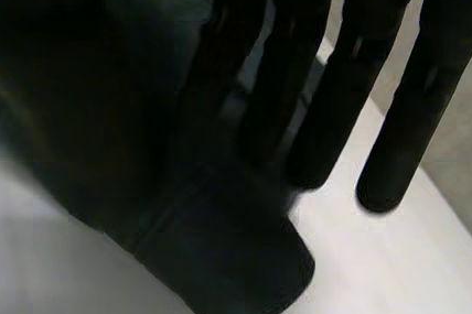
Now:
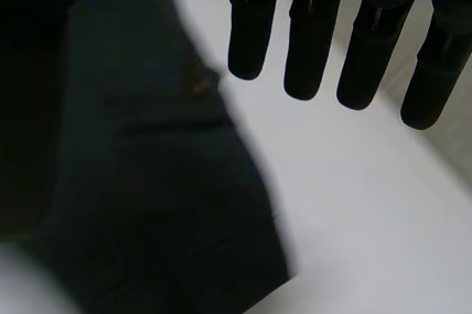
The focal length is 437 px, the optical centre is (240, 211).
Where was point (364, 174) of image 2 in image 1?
[404, 229]
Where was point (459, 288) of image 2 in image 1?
out of view
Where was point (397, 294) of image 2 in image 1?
out of view
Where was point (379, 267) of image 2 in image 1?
out of view
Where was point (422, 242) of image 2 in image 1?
out of view
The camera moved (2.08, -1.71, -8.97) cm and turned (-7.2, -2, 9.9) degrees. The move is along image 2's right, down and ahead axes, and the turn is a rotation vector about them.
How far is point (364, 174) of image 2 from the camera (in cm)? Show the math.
Same point in image 1: (404, 229)
Lens distortion: small
With the camera's turn undone = (404, 229) rotated by (7.2, 2, -9.9) degrees = (419, 144)
Shift in x = 419 - 364 = 55 px
Pixels from centre = 419 - 240 = 179 px
Depth = (focal length * move right - pixels from centre * move ahead) / shift = (437 * 2.08 - 179 * (-8.97)) / 55 = (908.96 - (-1605.63)) / 55 = 2514.59 / 55 = 45.7 cm
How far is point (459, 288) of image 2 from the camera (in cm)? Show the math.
Same point in image 1: out of view, so can't triangulate
Estimated depth ~ 40.7 cm
